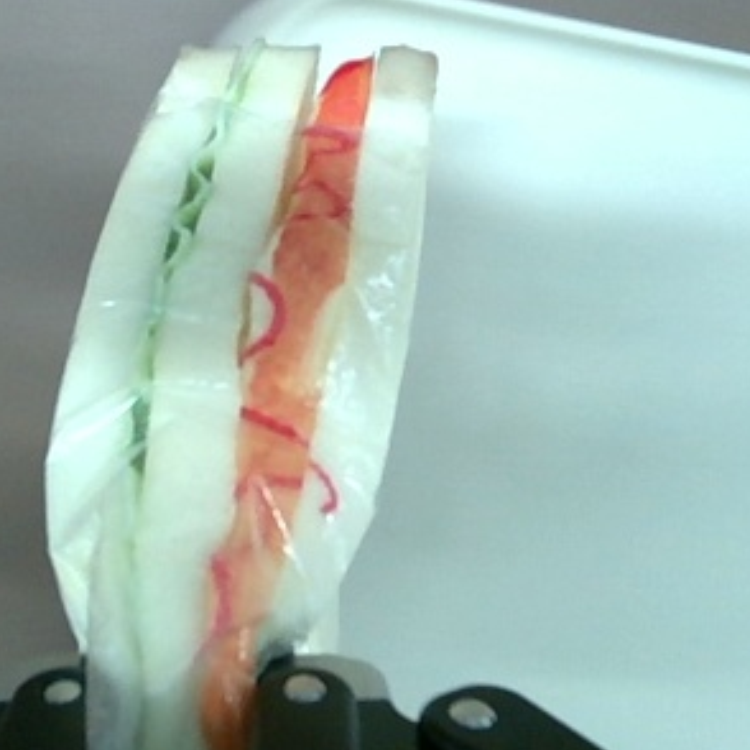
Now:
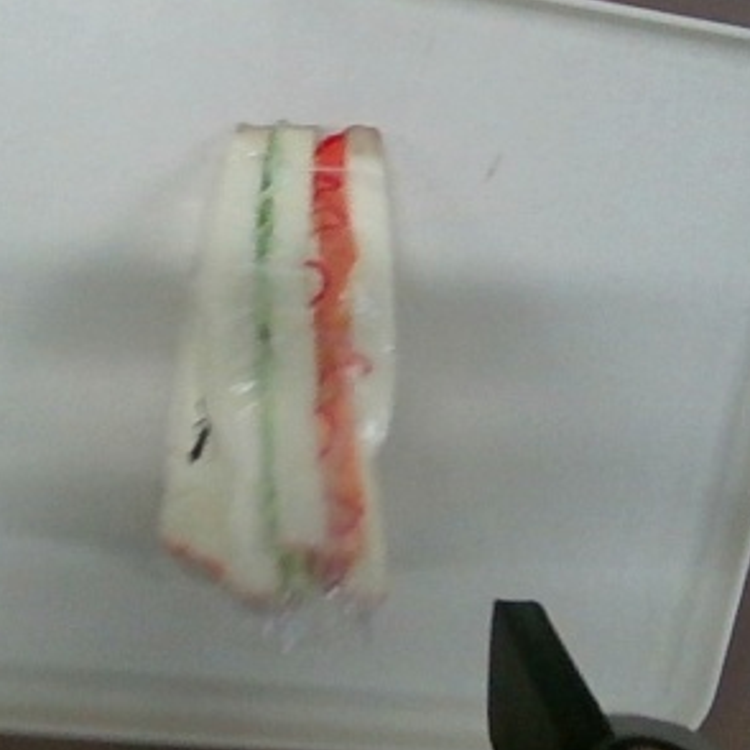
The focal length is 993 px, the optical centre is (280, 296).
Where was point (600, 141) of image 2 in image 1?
out of view
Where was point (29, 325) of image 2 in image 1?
[568, 503]
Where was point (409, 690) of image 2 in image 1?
out of view
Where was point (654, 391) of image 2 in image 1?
out of view
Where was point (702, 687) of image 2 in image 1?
out of view
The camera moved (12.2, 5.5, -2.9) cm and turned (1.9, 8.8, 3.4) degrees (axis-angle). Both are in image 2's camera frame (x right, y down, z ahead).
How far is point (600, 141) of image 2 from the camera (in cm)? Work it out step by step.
Match in image 1: out of view, so can't triangulate
Depth ~ 32.7 cm
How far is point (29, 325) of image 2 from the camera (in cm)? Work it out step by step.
Match in image 1: (568, 503)
Lens distortion: small
Without the rotation = (568, 503) rotated by (-1.9, -8.8, -3.4) degrees = (422, 518)
Shift in x = 422 - 29 = 393 px
Pixels from centre = 422 - 280 = 142 px
Depth = (focal length * move right - pixels from centre * move ahead) / shift = (993 * 12.2 - 142 * (-2.9)) / 393 = (12114.6 - (-411.8)) / 393 = 12526.4 / 393 = 31.9 cm
